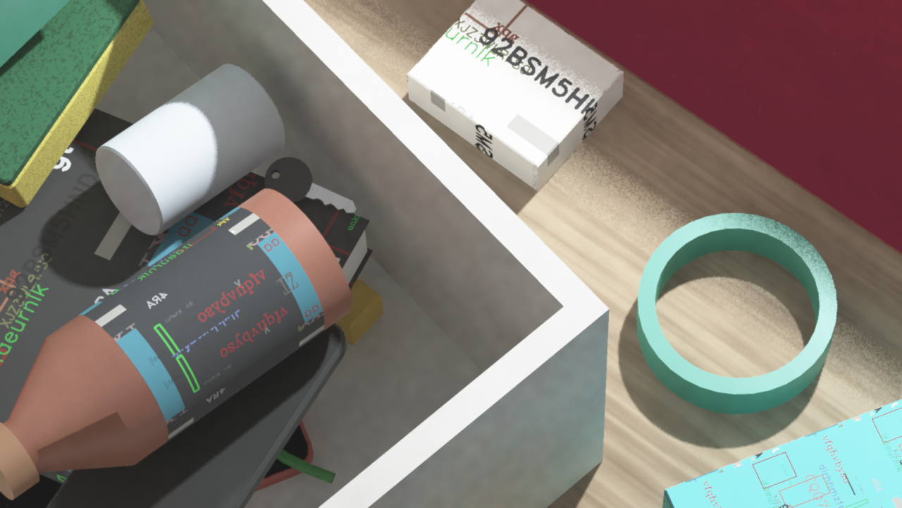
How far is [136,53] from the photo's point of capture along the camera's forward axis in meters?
1.49

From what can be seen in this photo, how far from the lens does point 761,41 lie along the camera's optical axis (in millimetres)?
1724

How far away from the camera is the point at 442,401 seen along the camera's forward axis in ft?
4.62

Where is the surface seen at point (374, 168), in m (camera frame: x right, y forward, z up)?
(-0.034, 1.339, 0.038)

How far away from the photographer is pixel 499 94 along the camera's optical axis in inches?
57.06

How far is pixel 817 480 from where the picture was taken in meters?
1.32

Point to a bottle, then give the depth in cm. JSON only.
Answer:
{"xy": [174, 343], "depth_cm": 124.0}

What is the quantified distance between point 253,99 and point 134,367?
164 mm

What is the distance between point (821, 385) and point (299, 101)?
27.7 centimetres

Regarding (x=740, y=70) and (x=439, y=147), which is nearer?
(x=439, y=147)

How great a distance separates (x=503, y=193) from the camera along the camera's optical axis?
4.779ft

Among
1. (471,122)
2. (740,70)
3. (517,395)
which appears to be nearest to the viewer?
(517,395)

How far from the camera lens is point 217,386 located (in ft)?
4.12

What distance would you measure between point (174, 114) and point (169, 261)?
0.10 m

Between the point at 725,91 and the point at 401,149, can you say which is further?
the point at 725,91

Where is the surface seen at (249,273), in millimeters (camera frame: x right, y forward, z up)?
(-84, 1255, -8)

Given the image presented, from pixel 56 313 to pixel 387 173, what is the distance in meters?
0.16

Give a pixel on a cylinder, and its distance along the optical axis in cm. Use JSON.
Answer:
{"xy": [190, 149], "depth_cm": 132.7}

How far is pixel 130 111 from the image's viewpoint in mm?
1479
